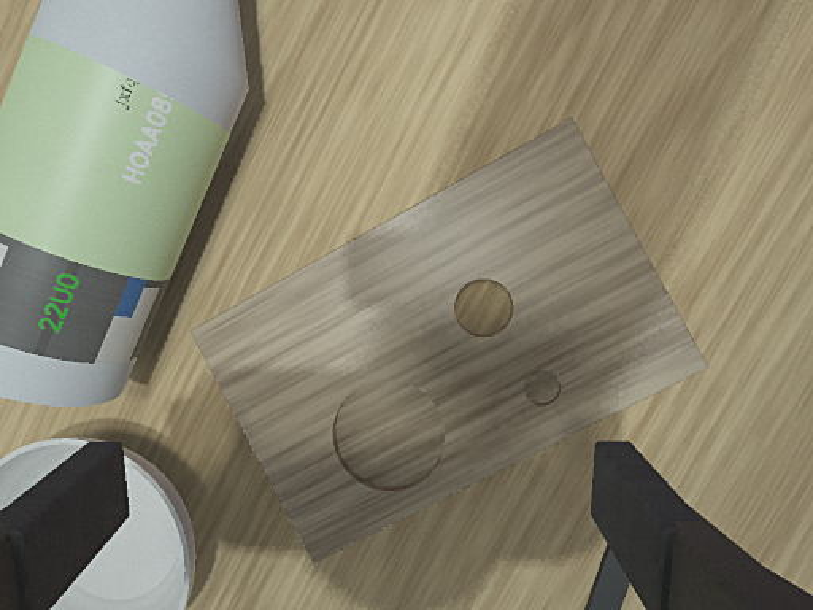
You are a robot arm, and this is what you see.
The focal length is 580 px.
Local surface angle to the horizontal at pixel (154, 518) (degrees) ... 0
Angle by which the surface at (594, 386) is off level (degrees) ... 0
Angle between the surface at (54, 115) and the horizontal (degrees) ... 3
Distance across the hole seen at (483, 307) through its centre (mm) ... 20
